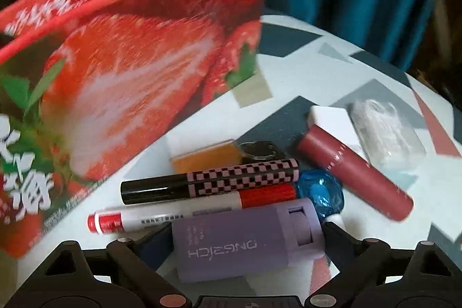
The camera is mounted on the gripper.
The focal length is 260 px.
To get the white eraser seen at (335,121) over to the purple tube, would it have to move closer to the camera or farther from the camera? closer
Moving the white eraser horizontally to reach the purple tube: right or left? left
Going by the photo, to move the purple tube to where the dark red cylinder is, would you go right or left? right
Check this for me: is the purple tube narrower than 7.4 cm? Write 1 for yes and 0 for no. 1
Moving the purple tube toward the dark red cylinder: up or down, as seen in the picture? up
